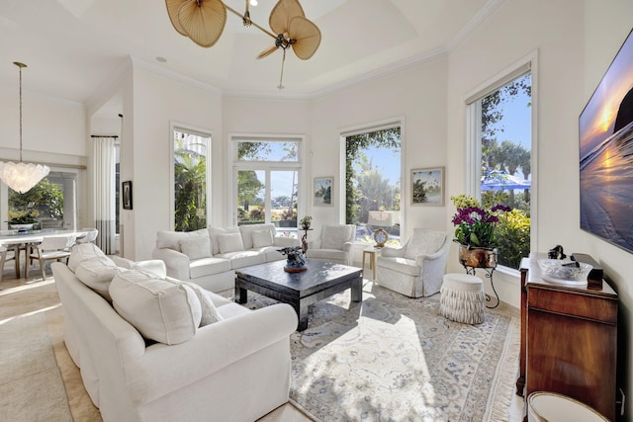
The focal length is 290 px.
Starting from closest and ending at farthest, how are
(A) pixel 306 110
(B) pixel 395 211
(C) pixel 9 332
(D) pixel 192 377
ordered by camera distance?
1. (D) pixel 192 377
2. (C) pixel 9 332
3. (B) pixel 395 211
4. (A) pixel 306 110

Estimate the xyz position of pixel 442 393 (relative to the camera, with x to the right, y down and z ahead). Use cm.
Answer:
(88, 128, 201)

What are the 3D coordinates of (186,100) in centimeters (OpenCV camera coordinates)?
(-250, -213, 552)

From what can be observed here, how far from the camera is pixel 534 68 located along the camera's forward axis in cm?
311

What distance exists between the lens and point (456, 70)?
450cm

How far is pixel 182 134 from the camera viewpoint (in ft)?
18.4

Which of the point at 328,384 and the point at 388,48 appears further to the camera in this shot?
the point at 388,48

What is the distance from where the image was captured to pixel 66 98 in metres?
6.48

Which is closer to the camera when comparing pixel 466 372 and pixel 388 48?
pixel 466 372

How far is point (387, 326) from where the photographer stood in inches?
120

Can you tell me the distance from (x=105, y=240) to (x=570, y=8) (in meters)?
9.05

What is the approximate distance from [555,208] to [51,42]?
278 inches

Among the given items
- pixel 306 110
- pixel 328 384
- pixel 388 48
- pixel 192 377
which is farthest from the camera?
pixel 306 110

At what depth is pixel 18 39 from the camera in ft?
13.9

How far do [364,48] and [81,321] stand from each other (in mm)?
5008

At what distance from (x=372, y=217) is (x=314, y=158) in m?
2.14

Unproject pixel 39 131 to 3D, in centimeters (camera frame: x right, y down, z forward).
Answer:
(-594, -169, 615)

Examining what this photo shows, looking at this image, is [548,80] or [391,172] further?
[391,172]

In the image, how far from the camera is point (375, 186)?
19.2ft

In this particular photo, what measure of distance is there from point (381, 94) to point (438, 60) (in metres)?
1.10

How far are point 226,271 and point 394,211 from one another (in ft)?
10.6

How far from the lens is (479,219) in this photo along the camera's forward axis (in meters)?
3.52

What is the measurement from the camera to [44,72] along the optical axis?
17.3 feet
